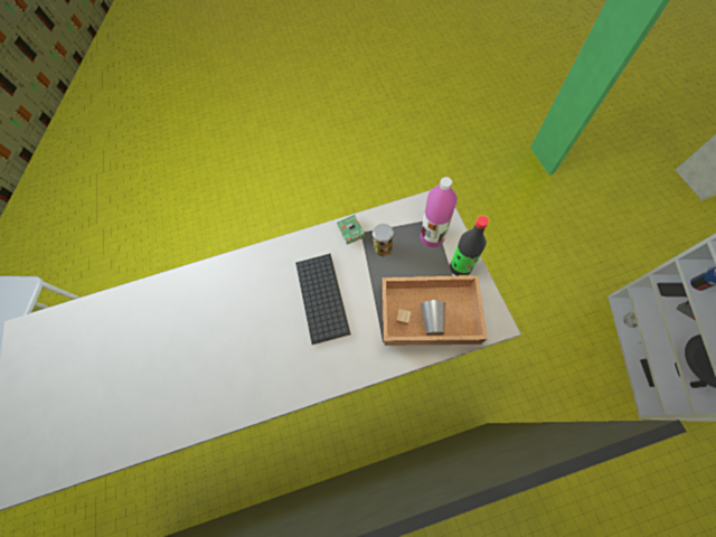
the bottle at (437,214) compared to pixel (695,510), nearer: the bottle at (437,214)
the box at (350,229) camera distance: 1.26 meters
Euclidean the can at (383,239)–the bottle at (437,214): 0.19 meters
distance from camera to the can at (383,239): 1.13 meters
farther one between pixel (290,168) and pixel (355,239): pixel (290,168)
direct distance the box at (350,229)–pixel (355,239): 0.04 meters
